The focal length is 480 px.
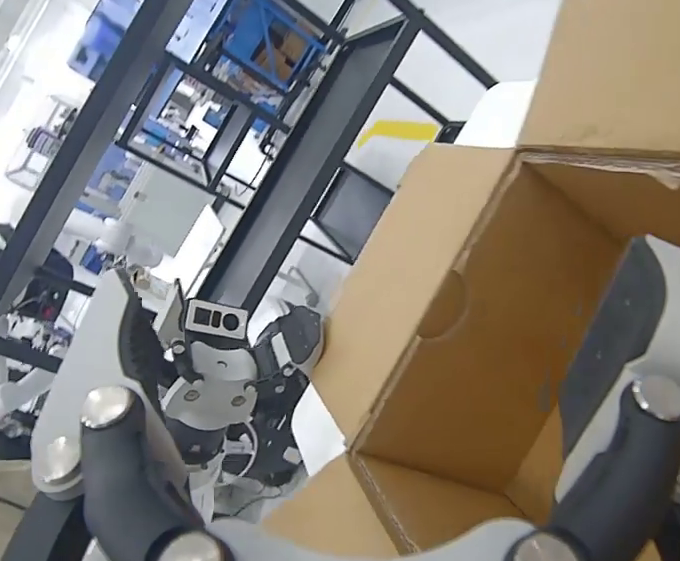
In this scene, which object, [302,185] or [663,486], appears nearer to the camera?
[663,486]

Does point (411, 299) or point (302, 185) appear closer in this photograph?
point (411, 299)

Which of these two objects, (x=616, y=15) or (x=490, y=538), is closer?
(x=490, y=538)

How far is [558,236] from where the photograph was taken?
332mm

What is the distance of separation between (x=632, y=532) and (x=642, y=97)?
0.233m

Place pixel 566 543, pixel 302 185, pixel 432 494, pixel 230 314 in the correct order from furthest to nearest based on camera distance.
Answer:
pixel 302 185 → pixel 230 314 → pixel 432 494 → pixel 566 543

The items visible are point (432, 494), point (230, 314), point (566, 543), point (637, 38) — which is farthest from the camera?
point (230, 314)

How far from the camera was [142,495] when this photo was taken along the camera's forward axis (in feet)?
0.243

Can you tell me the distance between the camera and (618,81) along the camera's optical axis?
24.1cm

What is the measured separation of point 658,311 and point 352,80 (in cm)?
93.6

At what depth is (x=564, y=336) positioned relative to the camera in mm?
366

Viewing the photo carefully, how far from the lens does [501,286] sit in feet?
1.091

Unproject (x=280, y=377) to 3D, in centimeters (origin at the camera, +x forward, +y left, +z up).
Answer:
(41.7, 5.0, -8.2)

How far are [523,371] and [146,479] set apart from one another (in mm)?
333

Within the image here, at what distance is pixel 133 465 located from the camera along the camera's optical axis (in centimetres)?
7.7

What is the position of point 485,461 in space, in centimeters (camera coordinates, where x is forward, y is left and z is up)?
(38.0, -10.9, -14.1)

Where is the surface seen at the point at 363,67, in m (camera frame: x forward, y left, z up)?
(0.899, -0.036, 0.399)

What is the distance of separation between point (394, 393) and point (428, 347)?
38 mm

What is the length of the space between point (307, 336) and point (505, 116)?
0.414 m

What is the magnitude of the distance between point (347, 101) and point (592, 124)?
68.7 cm

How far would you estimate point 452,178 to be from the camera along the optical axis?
0.360 meters

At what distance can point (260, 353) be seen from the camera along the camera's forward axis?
441 mm

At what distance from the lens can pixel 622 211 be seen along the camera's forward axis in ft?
0.948
